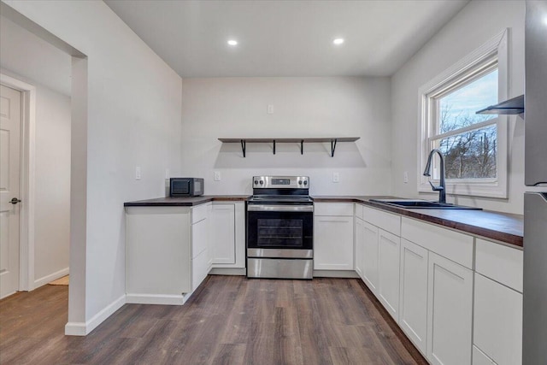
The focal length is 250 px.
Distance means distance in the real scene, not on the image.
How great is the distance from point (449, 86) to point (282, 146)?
183 cm

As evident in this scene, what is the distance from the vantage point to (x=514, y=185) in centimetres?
148

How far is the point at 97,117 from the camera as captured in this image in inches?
71.6

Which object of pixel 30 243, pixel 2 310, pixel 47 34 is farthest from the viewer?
pixel 30 243

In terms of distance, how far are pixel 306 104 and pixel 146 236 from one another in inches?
93.8

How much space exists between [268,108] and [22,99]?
2.59 m

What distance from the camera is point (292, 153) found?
10.7ft

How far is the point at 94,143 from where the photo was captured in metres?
1.79

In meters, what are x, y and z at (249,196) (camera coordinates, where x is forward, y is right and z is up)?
(3.06, -0.30, -0.17)

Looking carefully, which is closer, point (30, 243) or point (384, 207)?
point (384, 207)

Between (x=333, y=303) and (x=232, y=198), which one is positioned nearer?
(x=333, y=303)

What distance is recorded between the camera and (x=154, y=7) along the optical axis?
75.2 inches

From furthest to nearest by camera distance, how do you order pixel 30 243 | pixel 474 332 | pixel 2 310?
1. pixel 30 243
2. pixel 2 310
3. pixel 474 332

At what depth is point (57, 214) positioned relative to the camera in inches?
113

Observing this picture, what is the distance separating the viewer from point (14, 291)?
2457mm

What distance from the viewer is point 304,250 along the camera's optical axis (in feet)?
8.80

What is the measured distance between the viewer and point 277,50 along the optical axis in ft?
8.30

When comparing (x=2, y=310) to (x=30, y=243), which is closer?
(x=2, y=310)

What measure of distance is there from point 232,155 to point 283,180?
75 cm

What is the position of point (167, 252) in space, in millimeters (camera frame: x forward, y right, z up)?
(2162, -913, -606)

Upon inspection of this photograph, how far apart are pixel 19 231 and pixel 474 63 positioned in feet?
14.1

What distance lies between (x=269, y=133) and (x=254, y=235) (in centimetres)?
134

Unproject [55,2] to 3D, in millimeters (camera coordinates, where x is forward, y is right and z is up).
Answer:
(1490, -1301, 1075)
